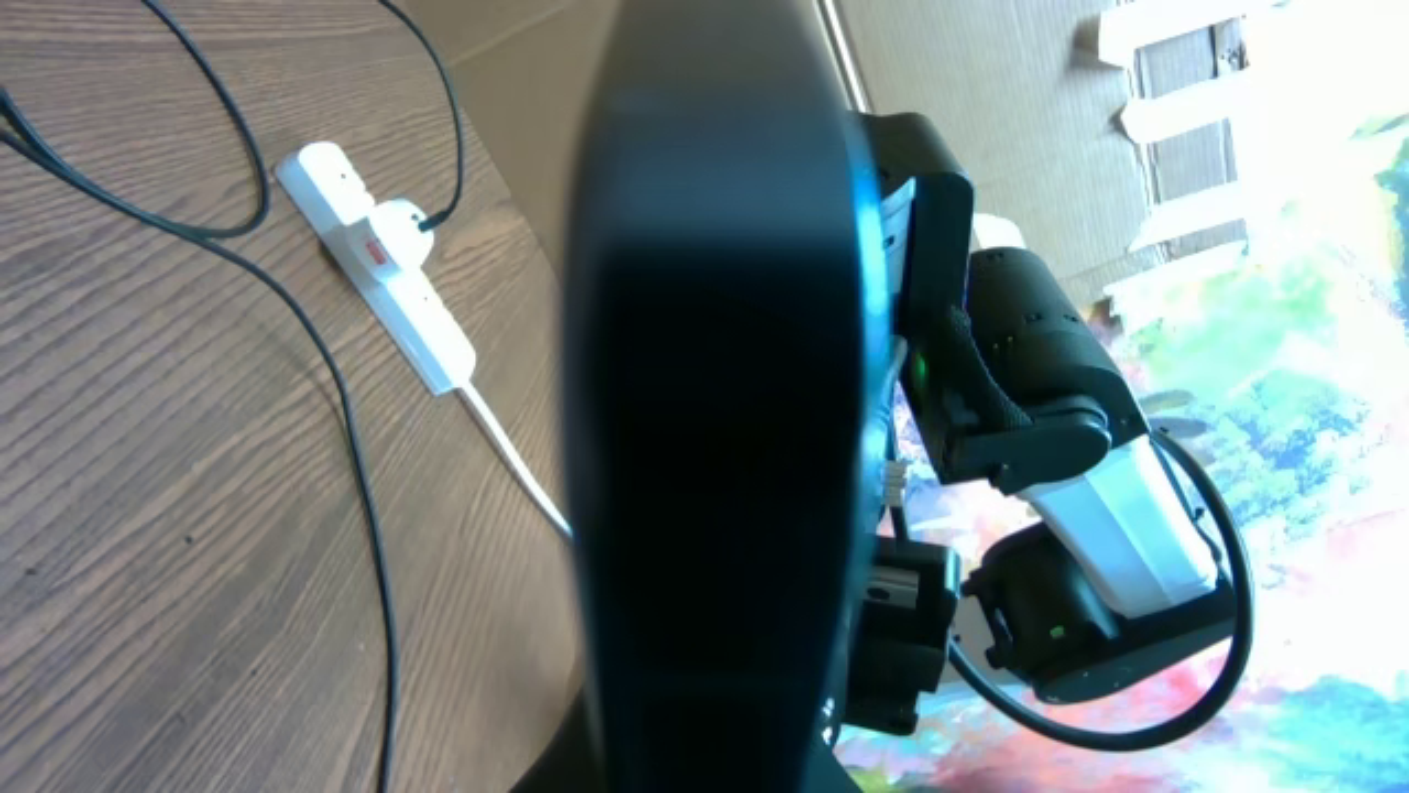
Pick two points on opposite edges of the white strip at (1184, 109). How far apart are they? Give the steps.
True span ≈ 14.8 cm
Edges: (1124, 126), (1249, 92)
Apparent span = √((1249 − 1124)² + (126 − 92)²) = 130 px
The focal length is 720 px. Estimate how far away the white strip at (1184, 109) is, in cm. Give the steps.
Distance = focal length × true span / apparent span = 720 × 14.8 / 130 = 82.0 cm
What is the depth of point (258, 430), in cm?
40.3
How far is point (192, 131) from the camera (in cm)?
43.3
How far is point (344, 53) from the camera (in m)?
0.63
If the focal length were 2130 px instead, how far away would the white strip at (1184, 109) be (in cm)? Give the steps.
Distance = focal length × true span / apparent span = 2130 × 14.8 / 130 = 242.5 cm
